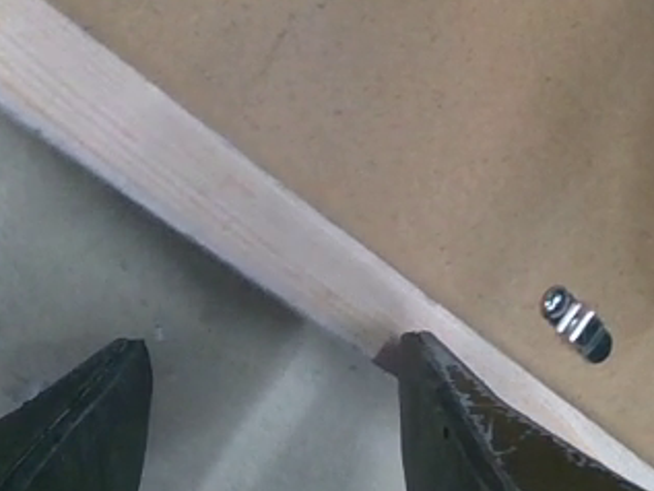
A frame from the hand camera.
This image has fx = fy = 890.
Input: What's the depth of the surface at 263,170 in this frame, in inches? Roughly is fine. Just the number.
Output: 6
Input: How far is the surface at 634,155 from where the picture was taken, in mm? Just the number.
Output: 185
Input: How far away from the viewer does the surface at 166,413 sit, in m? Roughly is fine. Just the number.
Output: 0.16
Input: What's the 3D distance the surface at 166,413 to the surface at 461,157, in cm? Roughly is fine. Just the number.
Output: 7
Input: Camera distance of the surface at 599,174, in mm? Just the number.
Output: 182
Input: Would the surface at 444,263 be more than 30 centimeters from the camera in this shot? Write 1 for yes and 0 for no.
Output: 0
